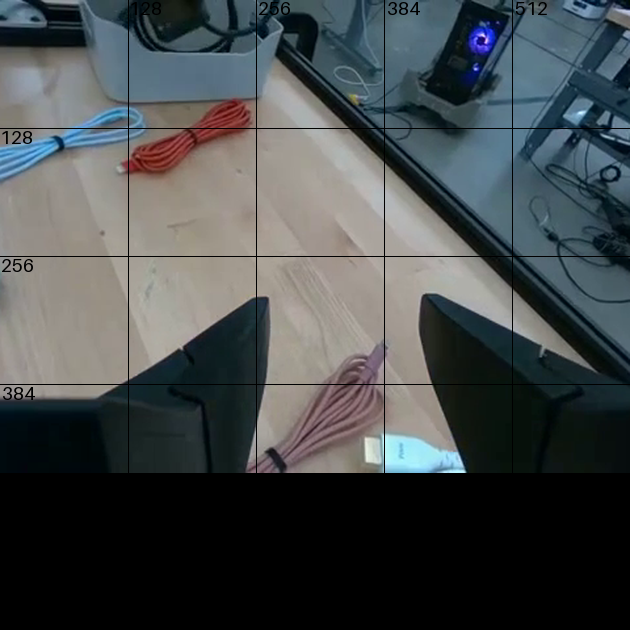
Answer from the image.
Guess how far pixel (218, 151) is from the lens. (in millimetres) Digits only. 416
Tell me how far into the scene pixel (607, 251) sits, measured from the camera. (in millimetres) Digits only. 2157
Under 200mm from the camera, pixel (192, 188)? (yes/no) No.
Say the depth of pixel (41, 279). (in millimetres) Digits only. 269
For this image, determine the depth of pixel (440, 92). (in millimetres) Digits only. 2674
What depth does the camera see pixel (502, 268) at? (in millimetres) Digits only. 395
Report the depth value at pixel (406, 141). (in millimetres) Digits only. 2491
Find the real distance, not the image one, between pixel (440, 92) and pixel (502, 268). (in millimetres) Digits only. 2533
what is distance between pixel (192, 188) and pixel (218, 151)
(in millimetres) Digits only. 64
